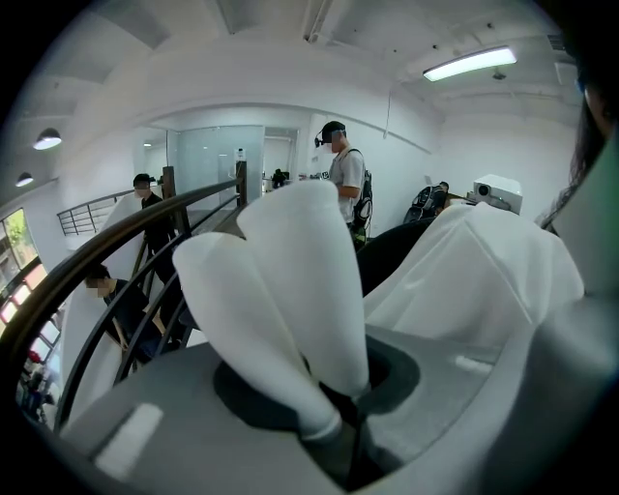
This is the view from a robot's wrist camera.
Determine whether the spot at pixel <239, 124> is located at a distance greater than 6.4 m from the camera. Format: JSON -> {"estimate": false}
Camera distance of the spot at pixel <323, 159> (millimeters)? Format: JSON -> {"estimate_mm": 2336}
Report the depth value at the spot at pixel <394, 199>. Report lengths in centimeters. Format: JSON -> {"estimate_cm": 256.4}
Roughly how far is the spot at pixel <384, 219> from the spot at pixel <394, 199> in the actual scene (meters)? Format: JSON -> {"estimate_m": 0.448}
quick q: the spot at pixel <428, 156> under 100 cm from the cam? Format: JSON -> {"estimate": false}
